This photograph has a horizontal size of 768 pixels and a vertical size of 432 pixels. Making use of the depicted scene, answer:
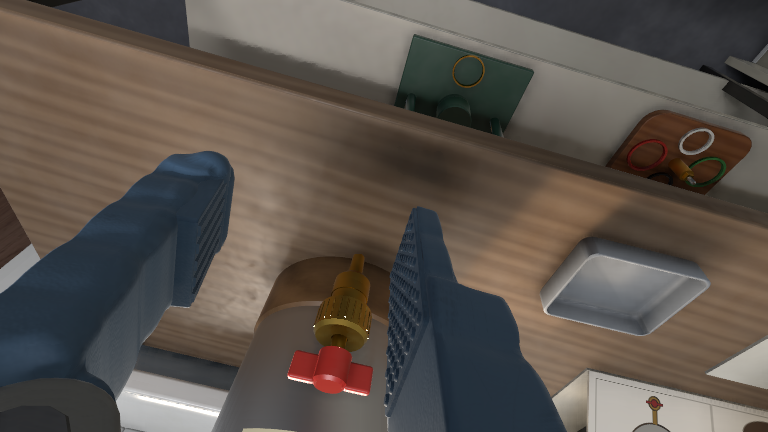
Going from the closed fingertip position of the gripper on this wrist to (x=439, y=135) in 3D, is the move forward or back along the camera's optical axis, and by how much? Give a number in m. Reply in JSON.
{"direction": "forward", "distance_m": 0.135}

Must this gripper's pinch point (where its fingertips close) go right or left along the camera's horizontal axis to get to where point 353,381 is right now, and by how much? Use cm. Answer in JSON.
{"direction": "left", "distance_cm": 2.5}

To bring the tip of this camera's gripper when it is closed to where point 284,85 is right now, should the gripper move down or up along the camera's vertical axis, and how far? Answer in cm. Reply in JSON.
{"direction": "up", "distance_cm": 10.8}

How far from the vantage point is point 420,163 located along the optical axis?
0.30m

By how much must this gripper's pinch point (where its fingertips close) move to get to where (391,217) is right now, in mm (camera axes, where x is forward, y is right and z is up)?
(192, 1, 8)

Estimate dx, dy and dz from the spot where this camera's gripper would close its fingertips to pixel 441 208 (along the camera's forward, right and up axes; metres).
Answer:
(0.178, 0.045, 0.016)

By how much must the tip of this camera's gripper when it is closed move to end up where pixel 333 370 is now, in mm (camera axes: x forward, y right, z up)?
(78, -37, -84)

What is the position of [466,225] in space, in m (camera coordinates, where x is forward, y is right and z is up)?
(0.331, 0.075, -0.009)

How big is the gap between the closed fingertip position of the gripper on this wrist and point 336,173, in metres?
0.18

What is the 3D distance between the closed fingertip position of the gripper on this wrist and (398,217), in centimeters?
19.1

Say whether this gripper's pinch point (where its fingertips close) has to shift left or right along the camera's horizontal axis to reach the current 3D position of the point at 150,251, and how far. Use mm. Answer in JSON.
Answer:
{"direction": "left", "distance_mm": 55}

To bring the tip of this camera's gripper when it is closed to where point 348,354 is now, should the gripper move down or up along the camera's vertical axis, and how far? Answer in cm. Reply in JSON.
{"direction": "down", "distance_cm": 7.9}

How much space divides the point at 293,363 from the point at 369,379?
49mm

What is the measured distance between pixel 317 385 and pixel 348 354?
1.01 inches

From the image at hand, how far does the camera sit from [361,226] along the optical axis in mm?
347

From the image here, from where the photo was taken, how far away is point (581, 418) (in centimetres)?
53.0

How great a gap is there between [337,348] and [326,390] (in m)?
0.03

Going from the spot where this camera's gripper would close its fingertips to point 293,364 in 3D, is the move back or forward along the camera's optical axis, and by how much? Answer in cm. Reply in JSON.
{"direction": "forward", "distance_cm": 8.4}

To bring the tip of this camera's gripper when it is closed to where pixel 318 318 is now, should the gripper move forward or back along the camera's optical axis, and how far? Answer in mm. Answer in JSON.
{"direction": "forward", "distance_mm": 106}

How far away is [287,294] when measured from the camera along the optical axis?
35.4cm
